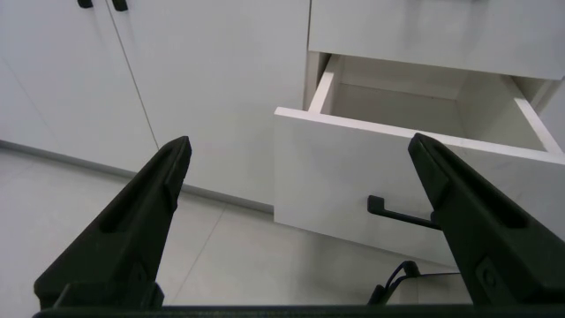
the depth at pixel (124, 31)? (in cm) 55.9
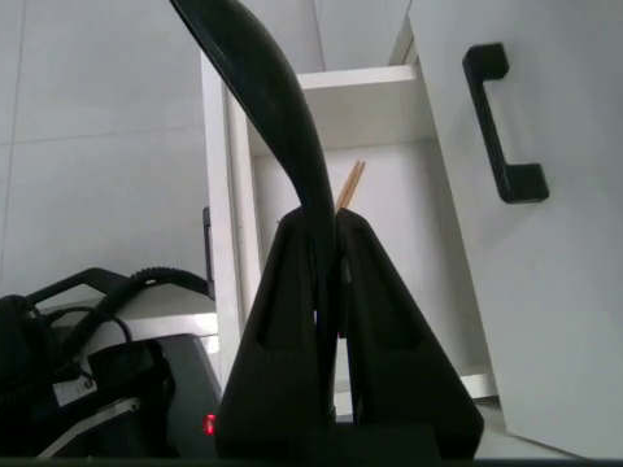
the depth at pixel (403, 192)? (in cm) 53.7
